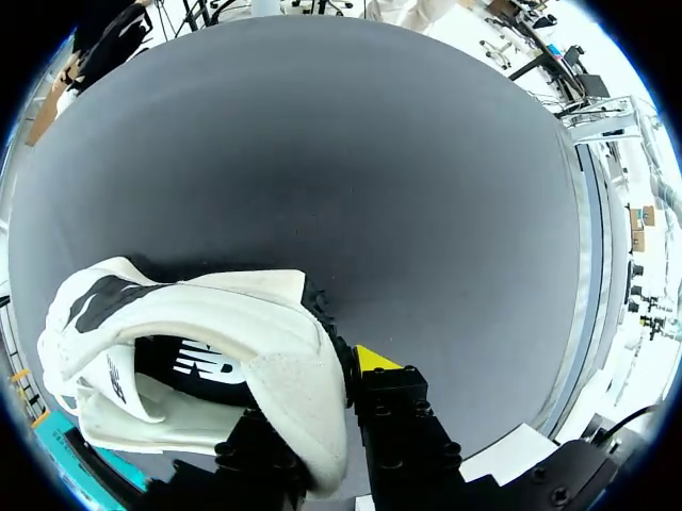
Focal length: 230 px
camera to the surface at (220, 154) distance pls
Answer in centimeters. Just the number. 15.2
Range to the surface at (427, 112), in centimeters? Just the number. 18.2
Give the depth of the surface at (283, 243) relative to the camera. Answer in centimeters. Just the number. 16.5
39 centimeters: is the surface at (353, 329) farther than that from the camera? no
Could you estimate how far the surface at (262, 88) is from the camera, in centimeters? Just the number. 15.3
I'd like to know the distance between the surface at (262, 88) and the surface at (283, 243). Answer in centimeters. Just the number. 14.8
